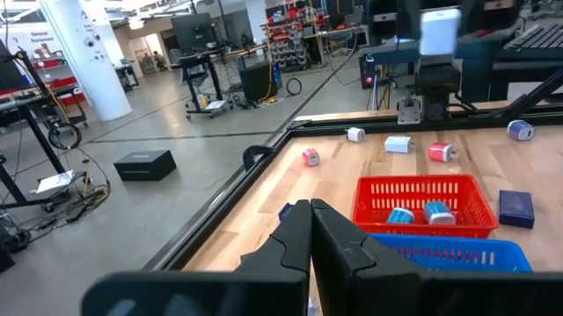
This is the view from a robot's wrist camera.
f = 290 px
Question: To push the black block near (145,166) aside, should the gripper travel along the left or right part of the frame?
Options: left | right
Answer: left

Question: Counting items across the picture from one side, which side, left or right, should you count from for the black block near (145,166) to be counted before the small white block near (398,143)?
Options: left | right
Answer: left

Question: If the small white block near (398,143) were perfectly sharp in this shot, would any blur on the black block near (145,166) come from it being behind the focus or in front of the focus?
Options: behind the focus | in front of the focus
Answer: behind the focus

Question: If the camera had to face away from the small white block near (398,143), which way would it rotate, right or left?
Options: left | right
Answer: left

